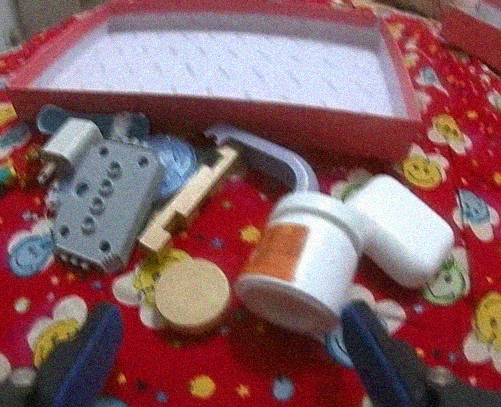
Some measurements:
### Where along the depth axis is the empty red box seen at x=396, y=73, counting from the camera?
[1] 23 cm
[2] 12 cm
[1] 23 cm

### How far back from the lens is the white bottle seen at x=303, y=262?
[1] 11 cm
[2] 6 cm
[1] 11 cm

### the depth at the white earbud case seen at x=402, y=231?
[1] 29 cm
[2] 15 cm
[2] 15 cm

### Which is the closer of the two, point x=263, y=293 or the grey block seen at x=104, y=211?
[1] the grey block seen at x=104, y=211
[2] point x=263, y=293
[2] point x=263, y=293

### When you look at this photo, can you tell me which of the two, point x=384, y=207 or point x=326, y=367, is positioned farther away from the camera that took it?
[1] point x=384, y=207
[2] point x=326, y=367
[1] point x=384, y=207

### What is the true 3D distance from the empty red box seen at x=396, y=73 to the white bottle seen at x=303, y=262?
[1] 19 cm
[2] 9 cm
[1] 19 cm

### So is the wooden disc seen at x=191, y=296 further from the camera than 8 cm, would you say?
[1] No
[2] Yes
[2] Yes

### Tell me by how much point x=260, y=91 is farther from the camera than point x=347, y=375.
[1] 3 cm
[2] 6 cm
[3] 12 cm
[3] 12 cm

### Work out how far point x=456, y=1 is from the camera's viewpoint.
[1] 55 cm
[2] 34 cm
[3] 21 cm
[1] 55 cm

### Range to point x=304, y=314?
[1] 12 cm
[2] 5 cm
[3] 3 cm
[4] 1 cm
[1] 12 cm

